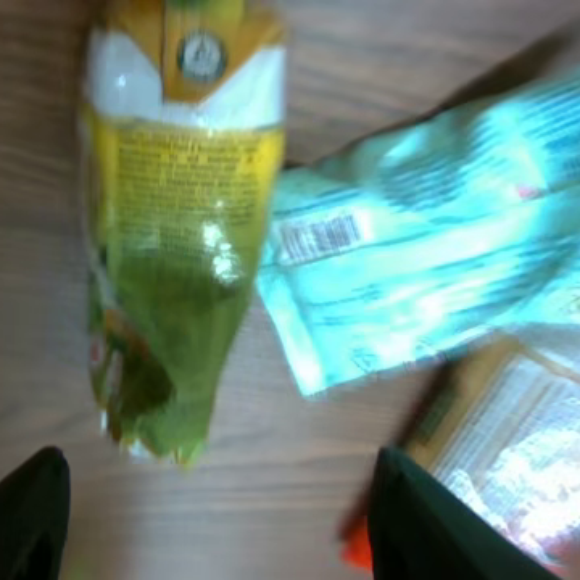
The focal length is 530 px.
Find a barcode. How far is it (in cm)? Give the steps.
Position in the image: (314, 240)
Opposite edges: (282, 245), (358, 232)
Apparent size = √((358 − 282)² + (245 − 232)²) = 77 px
Real size ≈ 2.4 cm
Depth = focal length × real size / apparent size = 530 × 2.4 / 77 = 16.5 cm
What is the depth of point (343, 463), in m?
0.242
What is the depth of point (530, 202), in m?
0.144
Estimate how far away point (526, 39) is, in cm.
15.3
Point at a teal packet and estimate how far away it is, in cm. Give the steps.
Position in the image: (490, 219)
Opposite edges: (466, 106), (548, 323)
Apparent size = √((548 − 466)² + (323 − 106)²) = 232 px
Real size ≈ 6.8 cm
Depth = focal length × real size / apparent size = 530 × 6.8 / 232 = 15.5 cm
